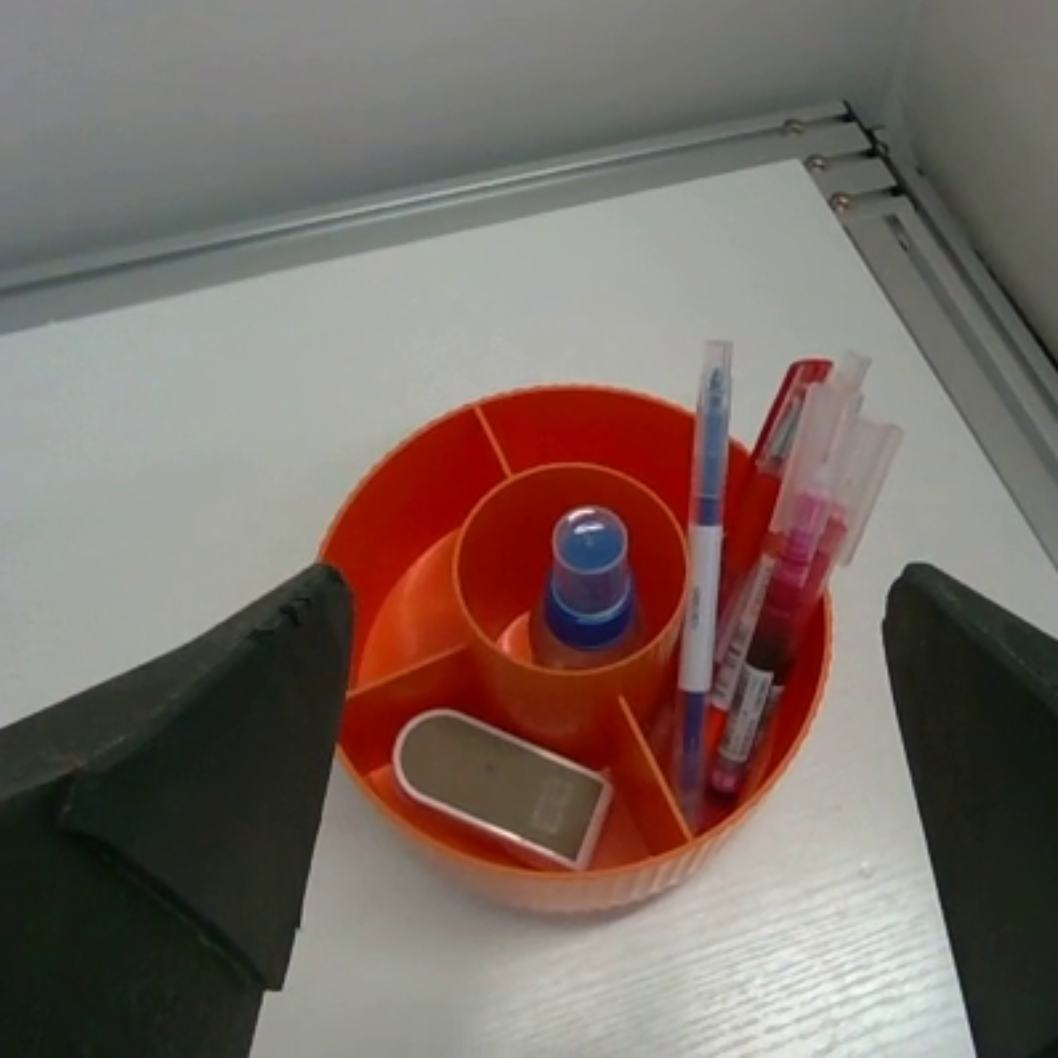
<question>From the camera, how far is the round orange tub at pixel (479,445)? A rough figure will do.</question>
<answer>In this image, the depth of the round orange tub at pixel (479,445) is roughly 332 mm.</answer>
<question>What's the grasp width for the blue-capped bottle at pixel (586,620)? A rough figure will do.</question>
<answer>The real-world width of the blue-capped bottle at pixel (586,620) is close to 21 mm.</answer>
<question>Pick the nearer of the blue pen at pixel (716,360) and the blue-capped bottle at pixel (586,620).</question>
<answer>When the blue pen at pixel (716,360) and the blue-capped bottle at pixel (586,620) are compared by distance to the camera, the closer is the blue-capped bottle.</answer>
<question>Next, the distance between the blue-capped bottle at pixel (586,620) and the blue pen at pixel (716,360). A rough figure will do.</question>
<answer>The straight-line distance between the blue-capped bottle at pixel (586,620) and the blue pen at pixel (716,360) is 92 mm.</answer>
